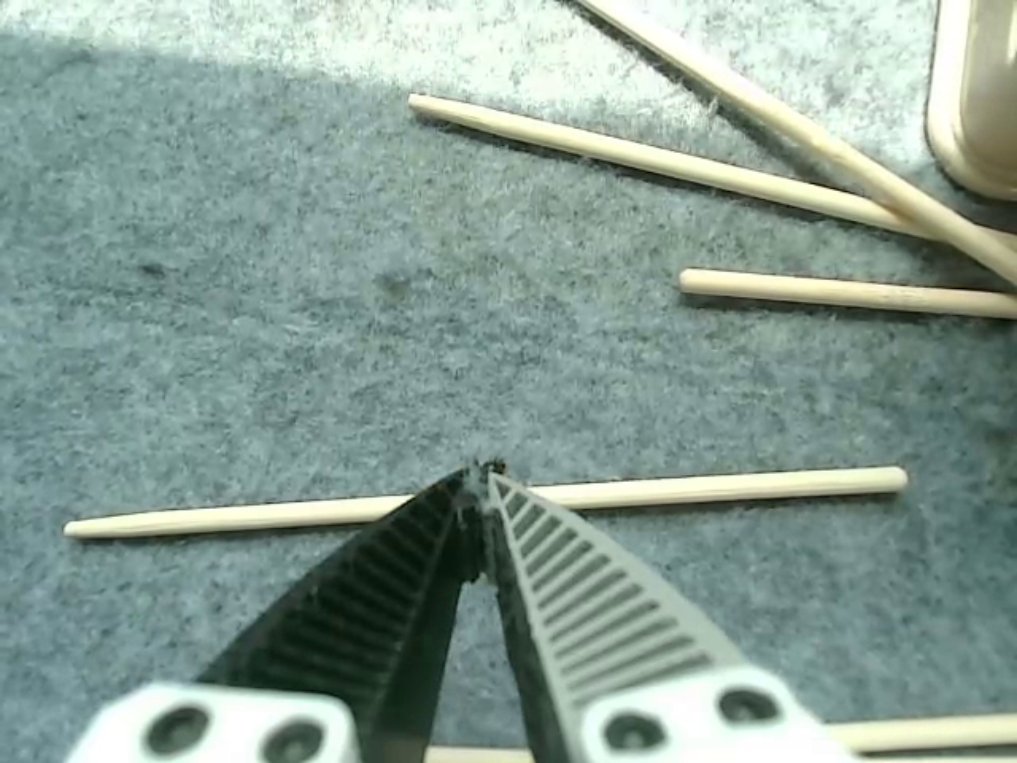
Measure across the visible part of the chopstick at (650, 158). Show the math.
True span ≈ 12.5 cm
Endpoints: (409, 101), (915, 222)
Span in pixels = sqrt((915 - 409)^2 + (222 - 101)^2) = 520 px
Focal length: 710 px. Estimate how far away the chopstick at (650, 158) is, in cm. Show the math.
Distance from the camera = focal length * true span / span in pixels = 710 * 12.5 / 520 = 17.1 cm
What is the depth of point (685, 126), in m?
0.178
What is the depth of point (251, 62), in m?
0.191
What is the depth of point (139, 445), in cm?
17.5
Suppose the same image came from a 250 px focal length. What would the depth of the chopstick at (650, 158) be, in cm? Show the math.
Distance from the camera = focal length * true span / span in pixels = 250 * 12.5 / 520 = 6.0 cm
